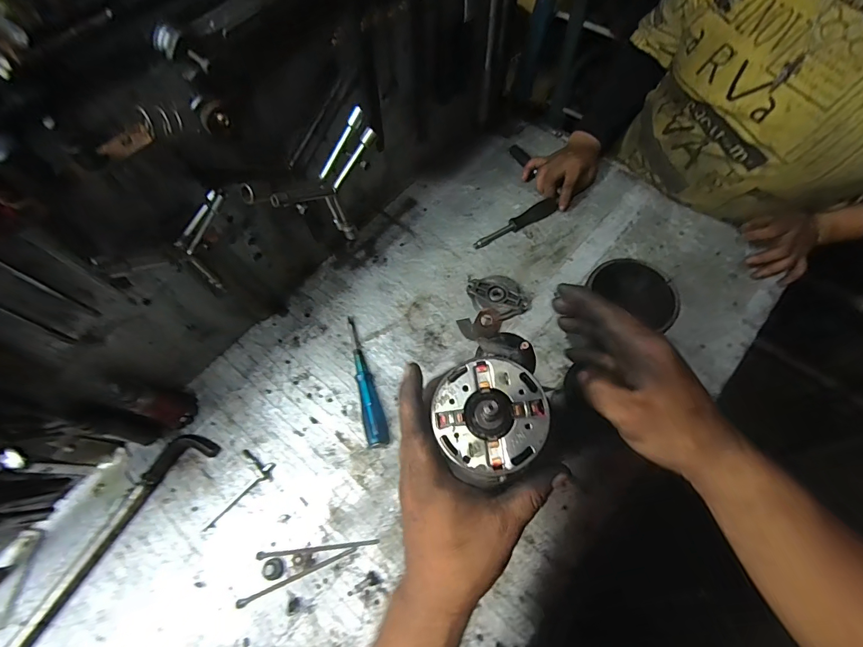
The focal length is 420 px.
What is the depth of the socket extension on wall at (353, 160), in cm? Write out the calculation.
Edge pixels: (372, 129), (331, 188)
Real size across the line of sight ≈ 7.9 cm
Apparent size = √((372 − 331)² + (188 − 129)²) = 72 px
Distance = focal length × real size ÷ apparent size = 420 × 7.9 ÷ 72 = 46.1 cm
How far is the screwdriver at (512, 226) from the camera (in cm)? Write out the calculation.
Edge pixels: (475, 249), (557, 200)
Real size across the line of sight ≈ 15.5 cm
Apparent size = √((557 − 475)² + (249 − 200)²) = 96 px
Distance = focal length × real size ÷ apparent size = 420 × 15.5 ÷ 96 = 67.8 cm
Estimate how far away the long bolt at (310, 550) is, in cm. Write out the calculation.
Edge pixels: (256, 556), (379, 542)
Real size across the line of sight ≈ 15.1 cm
Apparent size = √((379 − 256)² + (556 − 542)²) = 124 px
Distance = focal length × real size ÷ apparent size = 420 × 15.1 ÷ 124 = 51.1 cm
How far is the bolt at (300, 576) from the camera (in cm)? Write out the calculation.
Edge pixels: (235, 606), (355, 550)
Real size across the line of sight ≈ 15.9 cm
Apparent size = √((355 − 235)² + (606 − 550)²) = 132 px
Distance = focal length × real size ÷ apparent size = 420 × 15.9 ÷ 132 = 50.6 cm
